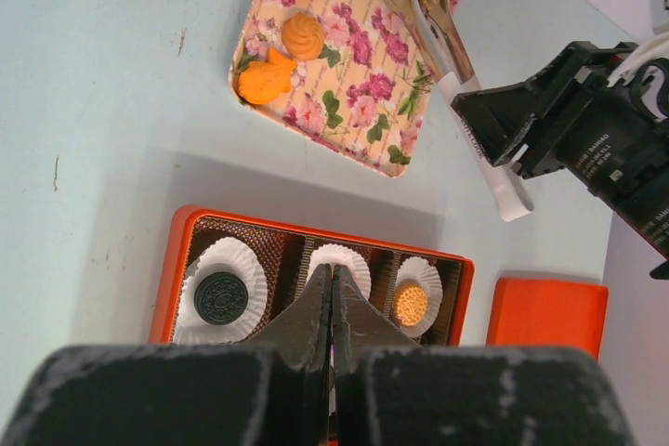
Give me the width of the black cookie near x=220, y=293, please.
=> In reality, the black cookie near x=220, y=293 is 4.5 cm wide.
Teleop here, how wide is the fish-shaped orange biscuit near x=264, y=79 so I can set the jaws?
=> The real width of the fish-shaped orange biscuit near x=264, y=79 is roughly 3.8 cm.
